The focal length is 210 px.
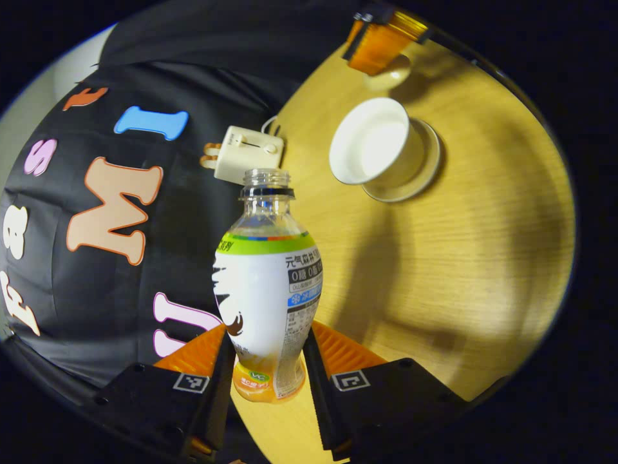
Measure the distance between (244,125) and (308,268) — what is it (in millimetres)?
860

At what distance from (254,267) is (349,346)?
0.253 ft

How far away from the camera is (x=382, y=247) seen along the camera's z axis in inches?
8.20

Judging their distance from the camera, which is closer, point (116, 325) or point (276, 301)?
point (276, 301)

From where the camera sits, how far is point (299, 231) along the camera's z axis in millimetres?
103

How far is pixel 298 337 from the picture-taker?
0.100m

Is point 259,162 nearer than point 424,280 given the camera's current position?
No

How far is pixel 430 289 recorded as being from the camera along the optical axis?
14.7cm

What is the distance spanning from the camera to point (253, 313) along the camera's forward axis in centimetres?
8.7

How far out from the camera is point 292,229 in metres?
0.101

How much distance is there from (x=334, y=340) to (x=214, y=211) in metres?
0.671

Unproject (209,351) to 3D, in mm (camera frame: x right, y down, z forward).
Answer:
(-51, 75, 85)

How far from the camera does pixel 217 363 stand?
0.076 meters

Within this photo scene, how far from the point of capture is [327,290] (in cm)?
26.7

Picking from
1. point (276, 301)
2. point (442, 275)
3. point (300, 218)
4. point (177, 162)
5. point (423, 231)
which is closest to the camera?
point (276, 301)

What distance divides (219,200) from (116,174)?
0.412 meters

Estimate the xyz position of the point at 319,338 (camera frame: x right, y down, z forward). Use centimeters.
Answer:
(1.0, 7.4, 11.1)
